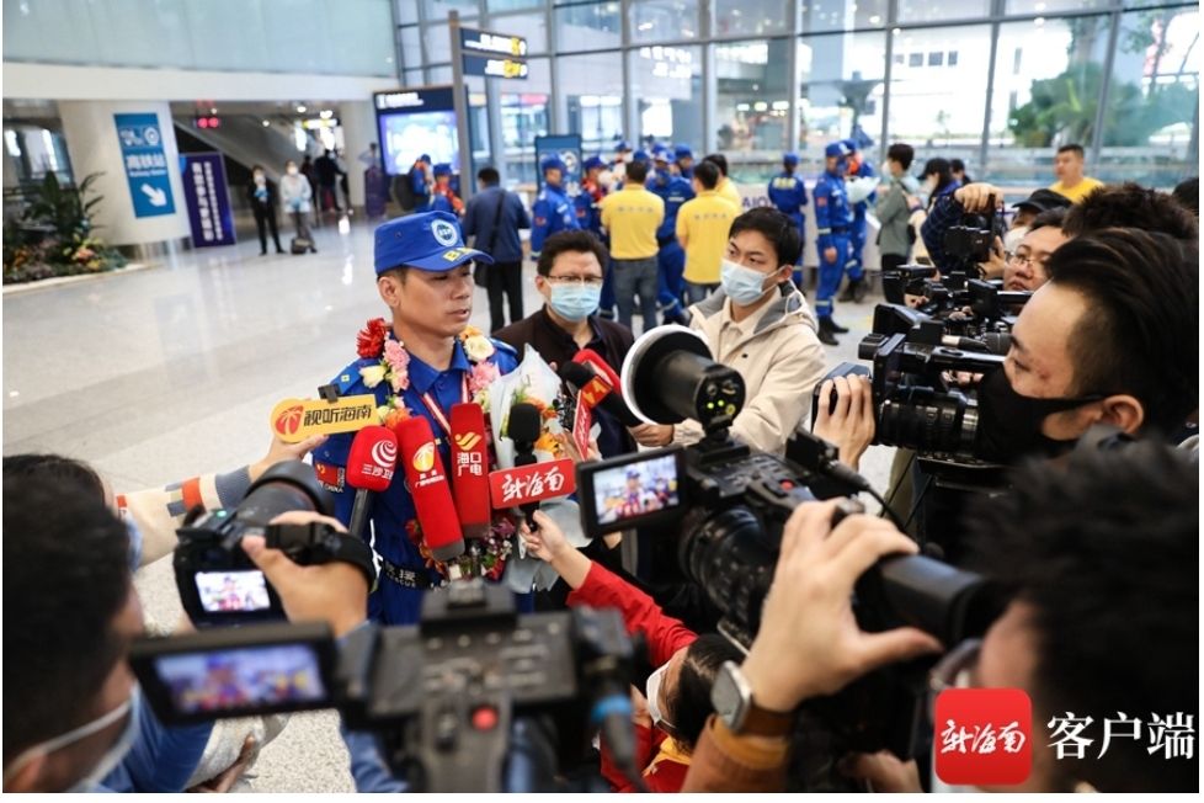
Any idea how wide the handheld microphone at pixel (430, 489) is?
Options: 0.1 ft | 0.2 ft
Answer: 0.2 ft
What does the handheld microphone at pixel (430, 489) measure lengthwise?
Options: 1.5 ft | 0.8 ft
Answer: 0.8 ft
